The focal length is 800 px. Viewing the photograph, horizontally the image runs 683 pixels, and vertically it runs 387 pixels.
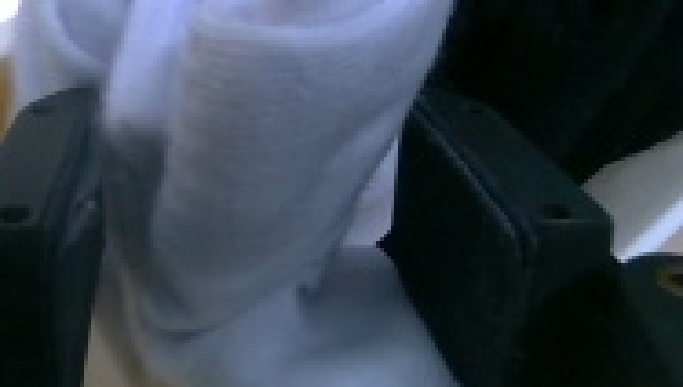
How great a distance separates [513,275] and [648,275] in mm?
11

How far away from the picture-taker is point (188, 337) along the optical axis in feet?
0.304

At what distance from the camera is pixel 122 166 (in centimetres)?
8.9

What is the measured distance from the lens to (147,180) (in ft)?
0.293

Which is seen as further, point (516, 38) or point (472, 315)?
point (516, 38)

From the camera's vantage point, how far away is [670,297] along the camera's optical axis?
72mm

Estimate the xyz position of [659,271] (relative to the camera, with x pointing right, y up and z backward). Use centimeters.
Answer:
(2.6, -0.6, -7.5)

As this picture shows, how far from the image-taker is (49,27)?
91mm

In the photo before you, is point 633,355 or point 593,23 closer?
point 633,355

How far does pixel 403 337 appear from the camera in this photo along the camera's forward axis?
9.4 cm

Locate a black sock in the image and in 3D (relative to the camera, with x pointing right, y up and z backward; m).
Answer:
(586, 5), at (0.033, 0.026, -0.116)

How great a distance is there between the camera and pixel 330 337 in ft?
0.306

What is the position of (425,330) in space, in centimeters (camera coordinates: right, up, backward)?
(0.9, -1.5, -9.5)

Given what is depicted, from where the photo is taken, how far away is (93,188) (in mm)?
84

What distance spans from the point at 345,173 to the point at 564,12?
4.7 centimetres

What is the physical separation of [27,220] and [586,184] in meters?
0.099

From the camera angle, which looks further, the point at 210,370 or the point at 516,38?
the point at 516,38

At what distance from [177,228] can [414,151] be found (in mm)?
28
